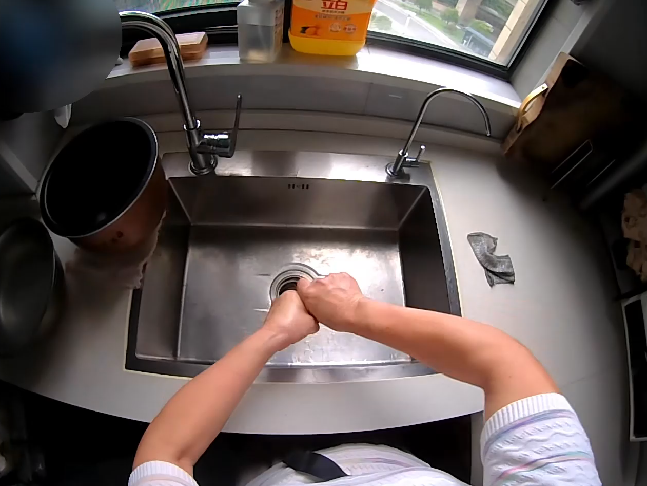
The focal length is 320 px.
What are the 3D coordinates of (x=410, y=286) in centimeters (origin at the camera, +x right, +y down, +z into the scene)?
(19.9, 9.8, 70.0)

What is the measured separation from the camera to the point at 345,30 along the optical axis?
48.2 centimetres

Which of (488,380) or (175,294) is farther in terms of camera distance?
(175,294)

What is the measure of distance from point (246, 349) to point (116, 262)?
1.033 feet

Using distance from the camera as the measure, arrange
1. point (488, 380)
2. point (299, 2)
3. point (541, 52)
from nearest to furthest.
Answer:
1. point (488, 380)
2. point (299, 2)
3. point (541, 52)

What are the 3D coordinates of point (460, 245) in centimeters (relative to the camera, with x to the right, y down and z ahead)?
(27.1, 0.4, 58.6)

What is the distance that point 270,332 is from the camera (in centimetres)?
38.4

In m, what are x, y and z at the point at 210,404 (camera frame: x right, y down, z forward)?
(-0.123, 0.176, 0.299)

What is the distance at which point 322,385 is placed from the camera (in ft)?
1.508

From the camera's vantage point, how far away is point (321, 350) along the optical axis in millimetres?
656

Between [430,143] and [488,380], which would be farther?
[430,143]

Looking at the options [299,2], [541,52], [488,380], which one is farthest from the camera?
[541,52]

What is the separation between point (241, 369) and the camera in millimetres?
341

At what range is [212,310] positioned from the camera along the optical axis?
64.4 centimetres

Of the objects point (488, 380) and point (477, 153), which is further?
point (477, 153)

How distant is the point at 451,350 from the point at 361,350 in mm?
384

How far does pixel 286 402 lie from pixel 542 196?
2.518 ft

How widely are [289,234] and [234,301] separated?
21.3 cm

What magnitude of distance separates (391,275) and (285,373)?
14.30 inches

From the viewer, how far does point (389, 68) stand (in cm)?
56.5

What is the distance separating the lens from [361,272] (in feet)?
2.426

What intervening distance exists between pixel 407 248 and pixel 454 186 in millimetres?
180

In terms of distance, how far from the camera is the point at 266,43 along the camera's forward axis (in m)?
0.485
